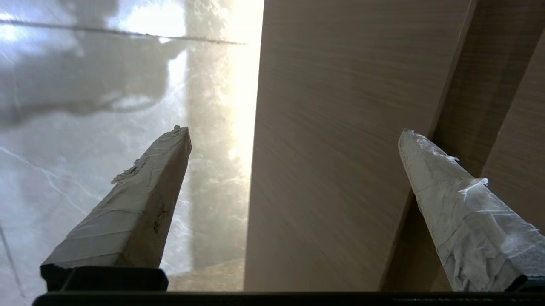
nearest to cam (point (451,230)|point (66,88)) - point (451,230)
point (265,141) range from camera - 36.0 cm
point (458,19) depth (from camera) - 13.5 cm
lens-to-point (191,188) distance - 59.9 cm
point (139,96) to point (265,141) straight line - 28.0 cm
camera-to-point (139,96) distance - 49.1 cm
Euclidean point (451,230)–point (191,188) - 57.2 cm
